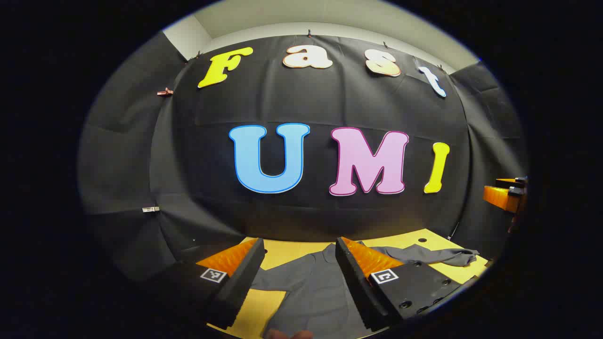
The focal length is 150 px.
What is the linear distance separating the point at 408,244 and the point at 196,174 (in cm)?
116.6

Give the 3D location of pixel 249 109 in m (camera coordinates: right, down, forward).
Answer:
(-0.215, -0.307, 0.561)

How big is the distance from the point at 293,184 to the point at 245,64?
716 millimetres

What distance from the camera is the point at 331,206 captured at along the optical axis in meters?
0.63

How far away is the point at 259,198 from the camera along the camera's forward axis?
2.062ft

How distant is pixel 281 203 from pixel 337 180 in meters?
0.26

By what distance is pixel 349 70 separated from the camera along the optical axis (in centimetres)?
52.5

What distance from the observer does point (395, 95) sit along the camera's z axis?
52.8cm

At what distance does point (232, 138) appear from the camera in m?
0.57

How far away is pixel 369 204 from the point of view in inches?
24.43

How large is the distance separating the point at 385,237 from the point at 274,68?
1.12m

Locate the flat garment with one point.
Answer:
[320,287]

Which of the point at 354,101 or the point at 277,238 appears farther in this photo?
the point at 277,238

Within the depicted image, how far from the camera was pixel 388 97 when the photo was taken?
53.5 cm

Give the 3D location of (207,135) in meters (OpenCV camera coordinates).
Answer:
(-0.422, -0.196, 0.572)

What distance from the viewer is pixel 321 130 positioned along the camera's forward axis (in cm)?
57.6

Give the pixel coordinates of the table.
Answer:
[282, 252]
